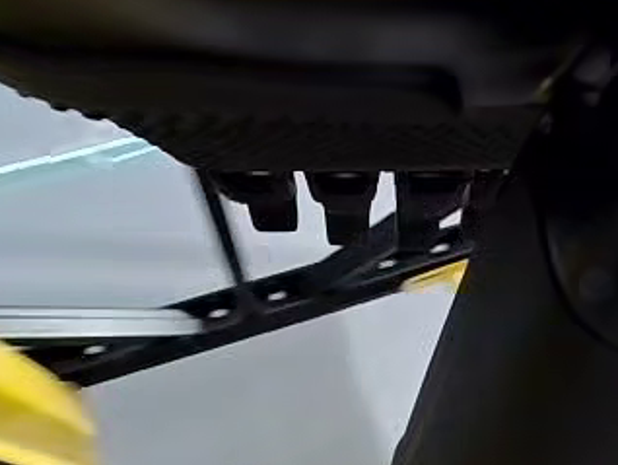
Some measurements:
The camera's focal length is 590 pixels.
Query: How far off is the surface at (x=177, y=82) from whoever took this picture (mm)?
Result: 65 mm
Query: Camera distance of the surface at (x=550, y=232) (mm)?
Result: 61 mm
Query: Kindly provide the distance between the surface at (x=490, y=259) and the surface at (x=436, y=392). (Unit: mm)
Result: 22 mm
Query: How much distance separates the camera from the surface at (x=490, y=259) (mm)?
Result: 69 mm
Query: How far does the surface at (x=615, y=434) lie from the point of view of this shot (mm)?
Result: 61 mm
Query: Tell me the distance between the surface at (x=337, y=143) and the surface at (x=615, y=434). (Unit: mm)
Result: 48 mm
